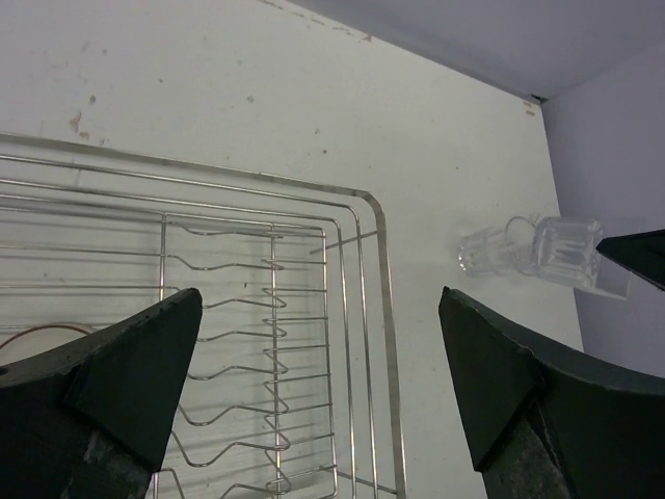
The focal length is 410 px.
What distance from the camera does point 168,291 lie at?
0.386 metres

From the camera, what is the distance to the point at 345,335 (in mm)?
476

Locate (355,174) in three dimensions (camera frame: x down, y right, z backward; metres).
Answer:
(-0.104, 0.022, -0.538)

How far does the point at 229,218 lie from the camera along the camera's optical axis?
431mm

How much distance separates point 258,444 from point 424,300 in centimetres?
28.1

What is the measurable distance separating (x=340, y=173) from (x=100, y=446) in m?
0.463

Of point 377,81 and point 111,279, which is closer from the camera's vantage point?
point 111,279

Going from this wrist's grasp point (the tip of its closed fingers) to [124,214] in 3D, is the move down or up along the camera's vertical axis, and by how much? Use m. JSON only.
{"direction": "up", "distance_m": 0.060}

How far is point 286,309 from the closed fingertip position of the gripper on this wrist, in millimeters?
304

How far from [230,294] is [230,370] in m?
0.075

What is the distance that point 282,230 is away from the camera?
1.521 feet

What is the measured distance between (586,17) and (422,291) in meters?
0.519

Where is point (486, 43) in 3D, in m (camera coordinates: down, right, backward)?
(-0.357, 0.252, -0.684)

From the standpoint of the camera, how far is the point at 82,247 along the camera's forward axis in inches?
13.96

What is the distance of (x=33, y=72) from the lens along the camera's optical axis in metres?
0.362

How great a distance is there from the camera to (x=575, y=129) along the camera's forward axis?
832 millimetres

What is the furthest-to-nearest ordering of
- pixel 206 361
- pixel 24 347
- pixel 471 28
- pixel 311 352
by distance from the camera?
pixel 471 28, pixel 311 352, pixel 206 361, pixel 24 347

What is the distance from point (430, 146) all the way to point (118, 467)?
0.608 meters

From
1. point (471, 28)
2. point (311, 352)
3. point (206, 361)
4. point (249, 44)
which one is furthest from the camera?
point (471, 28)

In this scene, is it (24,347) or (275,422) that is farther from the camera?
(275,422)

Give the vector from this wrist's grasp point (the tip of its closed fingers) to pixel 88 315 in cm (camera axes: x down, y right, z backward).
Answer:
(3.0, -20.8, -19.9)

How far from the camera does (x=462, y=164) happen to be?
663 mm

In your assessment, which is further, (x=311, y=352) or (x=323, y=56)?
(x=323, y=56)

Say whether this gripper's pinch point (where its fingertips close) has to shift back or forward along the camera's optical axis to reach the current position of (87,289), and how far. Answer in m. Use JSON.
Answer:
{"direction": "forward", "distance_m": 0.202}

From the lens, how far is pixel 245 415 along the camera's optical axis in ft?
1.308

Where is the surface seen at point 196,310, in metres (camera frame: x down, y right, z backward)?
(0.021, -0.053, -0.150)

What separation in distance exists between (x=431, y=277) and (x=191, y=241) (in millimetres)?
329
